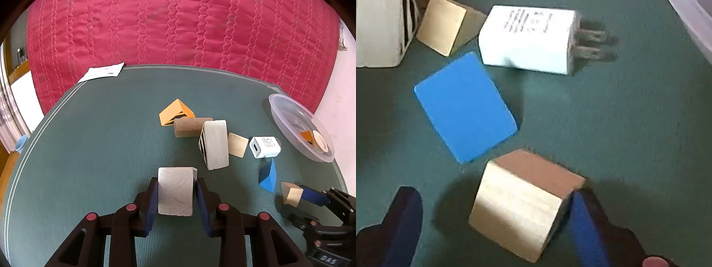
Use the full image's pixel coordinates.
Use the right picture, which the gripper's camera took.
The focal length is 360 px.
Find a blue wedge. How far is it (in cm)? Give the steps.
Pixel: (464, 106)
Edges: (441, 69), (491, 148)
Size in pixels = √((491 − 441)² + (148 − 69)²) = 93 px
True size ≈ 3.8 cm
Depth = focal length × true size ÷ size in pixels = 360 × 3.8 ÷ 93 = 14.7 cm
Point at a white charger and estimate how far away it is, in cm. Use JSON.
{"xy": [531, 39], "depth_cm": 15.9}
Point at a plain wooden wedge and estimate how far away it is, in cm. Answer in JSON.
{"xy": [522, 211], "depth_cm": 11.5}
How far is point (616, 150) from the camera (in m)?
0.14
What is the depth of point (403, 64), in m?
0.19
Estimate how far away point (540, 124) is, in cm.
15.3
